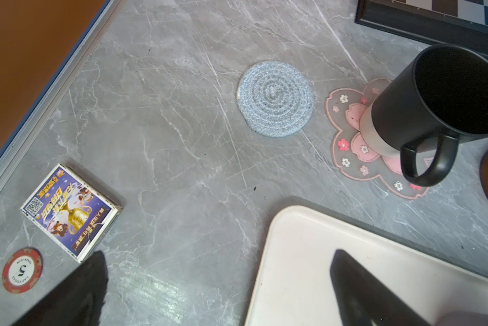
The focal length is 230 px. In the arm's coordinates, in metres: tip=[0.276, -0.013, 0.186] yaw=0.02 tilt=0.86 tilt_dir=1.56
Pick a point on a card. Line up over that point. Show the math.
Card: at (70, 212)
Spot straight below the gripper: (212, 247)
Gap right in the image: about -0.152 m
Gap up in the image: about 0.034 m
Image right, in the arm's axes = (cos(yaw), sin(yaw)) = (cos(0.02), sin(0.02)) = (1.000, 0.020)
Image up, in the arm's axes = (-sin(yaw), cos(yaw)) = (-0.020, 1.000)
Move = gap right * image right + gap up * image up = -0.152 * (1.000, 0.020) + 0.034 * (-0.020, 1.000) = (-0.153, 0.031) m
Target = tip + move = (0.276, -0.013) + (-0.153, 0.031) = (0.123, 0.018) m
Length of the move = sqrt((-0.153)^2 + 0.031^2) = 0.156 m
Lined up before the move (within 0.02 m)? 0.156 >= 0.02, so no
